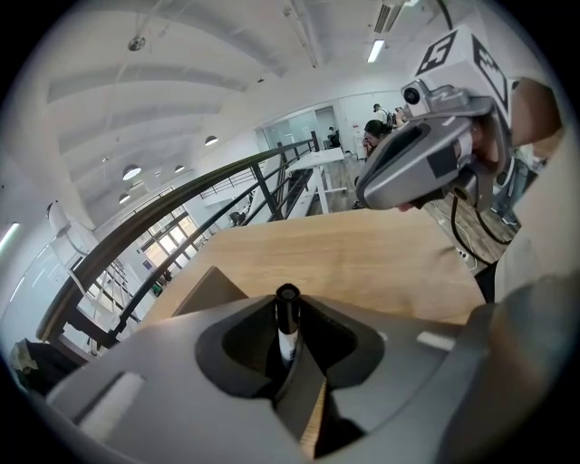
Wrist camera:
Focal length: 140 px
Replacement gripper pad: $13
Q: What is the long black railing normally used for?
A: It keeps people from falling over an edge and gives them something to hold.
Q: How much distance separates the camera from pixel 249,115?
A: I'd estimate 3431 millimetres.
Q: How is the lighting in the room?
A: Bright and mostly even
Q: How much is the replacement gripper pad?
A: $13
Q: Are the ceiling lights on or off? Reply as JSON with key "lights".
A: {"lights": "on"}
